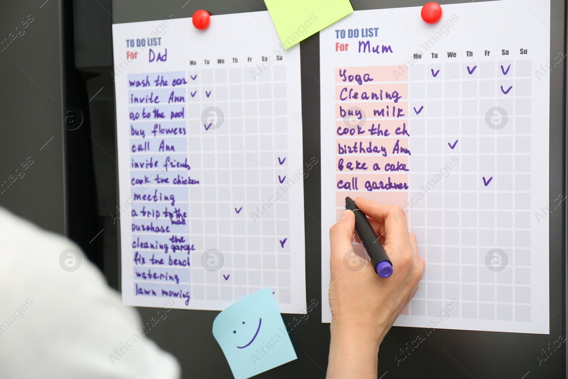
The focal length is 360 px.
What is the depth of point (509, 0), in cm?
32.8
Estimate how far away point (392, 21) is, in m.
0.342
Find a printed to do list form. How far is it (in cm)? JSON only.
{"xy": [210, 162], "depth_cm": 37.6}
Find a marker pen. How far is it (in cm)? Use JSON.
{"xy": [370, 241], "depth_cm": 31.0}
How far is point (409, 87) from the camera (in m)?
0.345
